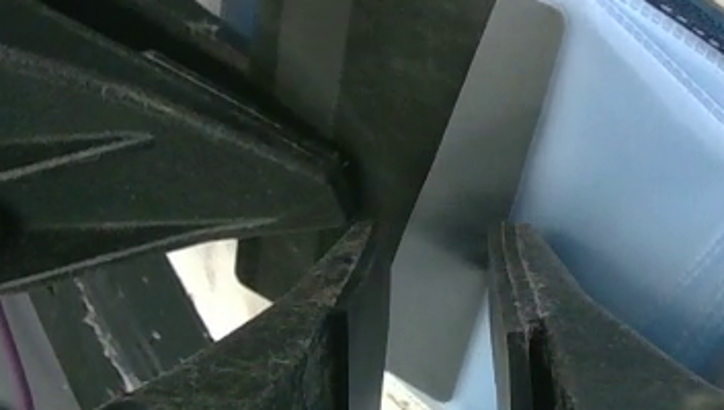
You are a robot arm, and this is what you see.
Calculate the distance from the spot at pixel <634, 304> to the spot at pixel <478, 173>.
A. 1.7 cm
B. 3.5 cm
B

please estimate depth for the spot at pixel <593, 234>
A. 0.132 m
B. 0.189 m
A

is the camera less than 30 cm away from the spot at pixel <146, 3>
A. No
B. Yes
B

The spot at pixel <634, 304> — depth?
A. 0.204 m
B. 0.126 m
B

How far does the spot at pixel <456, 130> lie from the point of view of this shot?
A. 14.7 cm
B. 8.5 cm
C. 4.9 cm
A

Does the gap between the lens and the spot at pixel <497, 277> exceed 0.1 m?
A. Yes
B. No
A

